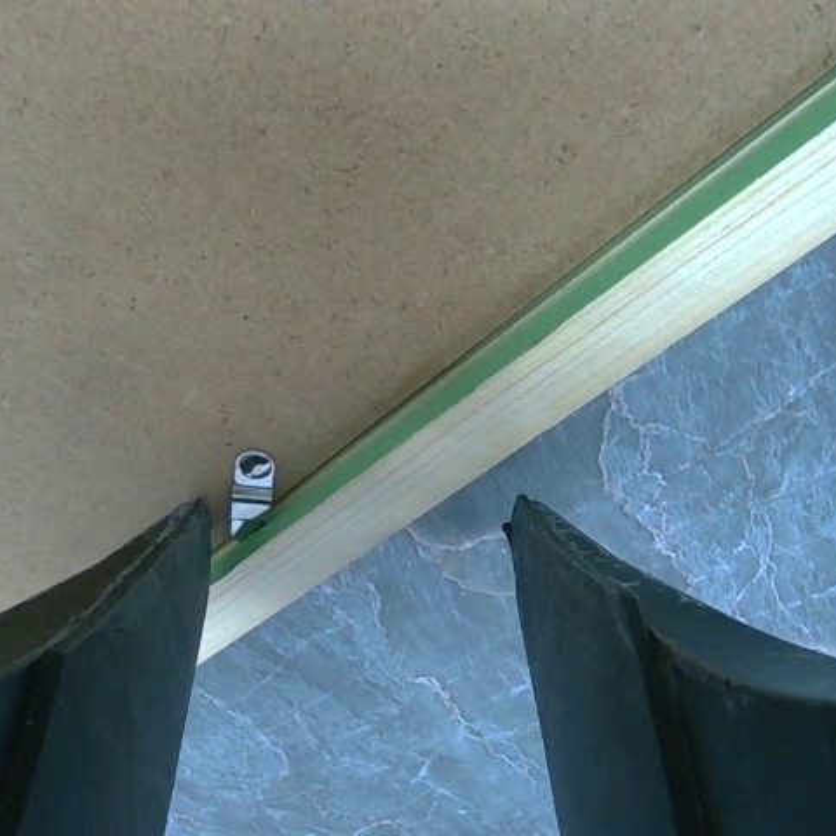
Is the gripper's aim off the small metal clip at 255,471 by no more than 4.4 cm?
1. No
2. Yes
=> 2
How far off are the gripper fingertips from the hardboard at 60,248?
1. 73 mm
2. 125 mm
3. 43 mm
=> 1
